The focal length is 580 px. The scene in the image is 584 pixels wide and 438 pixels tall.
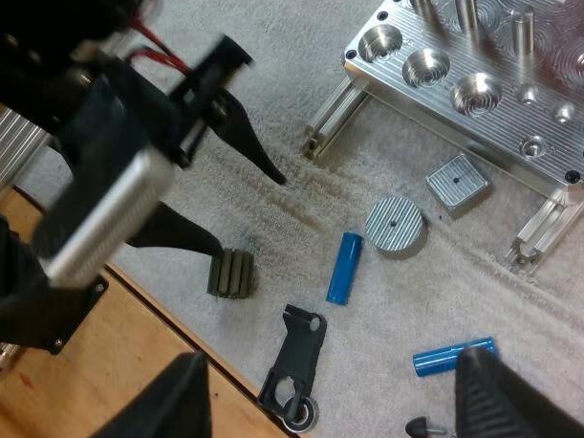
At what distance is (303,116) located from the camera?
0.606 metres

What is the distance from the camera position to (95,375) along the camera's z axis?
593 millimetres

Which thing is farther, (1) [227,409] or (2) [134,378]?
(2) [134,378]

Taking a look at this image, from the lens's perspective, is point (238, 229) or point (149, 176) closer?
point (149, 176)

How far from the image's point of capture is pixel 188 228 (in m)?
0.412

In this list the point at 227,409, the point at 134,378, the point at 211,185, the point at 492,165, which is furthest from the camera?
the point at 211,185

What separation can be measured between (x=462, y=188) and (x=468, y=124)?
0.175 feet

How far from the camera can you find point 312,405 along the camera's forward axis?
1.636 ft

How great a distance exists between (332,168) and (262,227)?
90 millimetres

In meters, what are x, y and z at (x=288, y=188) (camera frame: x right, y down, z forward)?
(-0.004, -0.030, 0.583)

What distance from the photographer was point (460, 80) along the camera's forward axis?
0.492 metres

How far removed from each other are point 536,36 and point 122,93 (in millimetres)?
348

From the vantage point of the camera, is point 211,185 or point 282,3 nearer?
point 211,185

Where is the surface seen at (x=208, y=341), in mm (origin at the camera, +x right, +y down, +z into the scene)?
(-80, 118, 559)

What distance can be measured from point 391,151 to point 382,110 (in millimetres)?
46

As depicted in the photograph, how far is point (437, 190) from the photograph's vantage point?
1.631 feet

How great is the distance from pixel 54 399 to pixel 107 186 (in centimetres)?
40.9

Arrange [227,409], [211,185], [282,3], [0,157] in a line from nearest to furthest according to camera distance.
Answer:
[227,409] < [211,185] < [282,3] < [0,157]

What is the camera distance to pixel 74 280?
302mm

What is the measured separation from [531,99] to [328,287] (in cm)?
23.3

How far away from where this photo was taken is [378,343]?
50.0 cm

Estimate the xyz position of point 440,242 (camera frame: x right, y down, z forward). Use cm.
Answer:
(13.0, 2.1, 51.0)

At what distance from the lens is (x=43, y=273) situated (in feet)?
1.007
